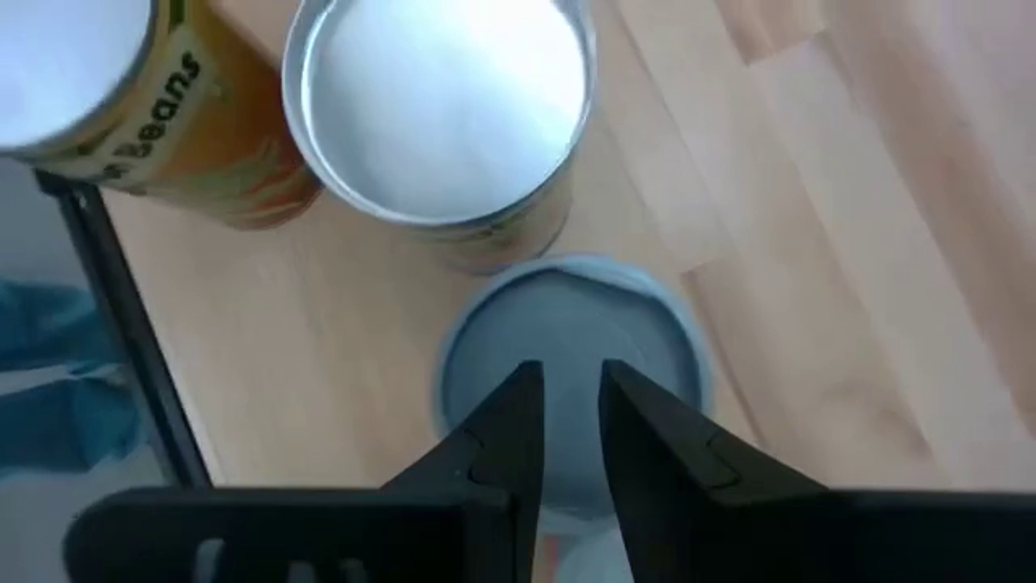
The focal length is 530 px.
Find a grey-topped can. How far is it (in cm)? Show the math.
Position in the image: (437, 88)
Endpoints: (295, 136), (580, 136)
Apparent size = 580 - 295 = 285 px
True size: about 6.2 cm
Distance = focal length * true size / apparent size = 530 * 6.2 / 285 = 11.5 cm
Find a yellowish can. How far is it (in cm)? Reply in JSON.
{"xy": [141, 107], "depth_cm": 12.7}
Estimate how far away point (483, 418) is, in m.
0.077
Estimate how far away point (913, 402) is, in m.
0.238
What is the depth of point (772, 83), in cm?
24.8
